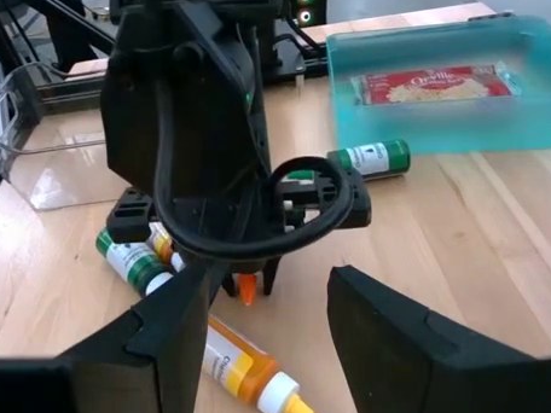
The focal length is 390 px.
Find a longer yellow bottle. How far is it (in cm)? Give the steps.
Pixel: (243, 368)
Edge pixels: (246, 401), (274, 360)
Span in the image = √((274 - 246)² + (401 - 360)²) = 50 px
Actual span ≈ 3.1 cm
Depth = focal length × actual span / span in the image = 390 × 3.1 / 50 = 24.2 cm
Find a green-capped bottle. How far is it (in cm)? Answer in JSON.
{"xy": [380, 160], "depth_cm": 38.1}
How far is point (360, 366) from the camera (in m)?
0.084
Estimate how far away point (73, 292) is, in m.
0.355
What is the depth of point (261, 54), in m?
0.550
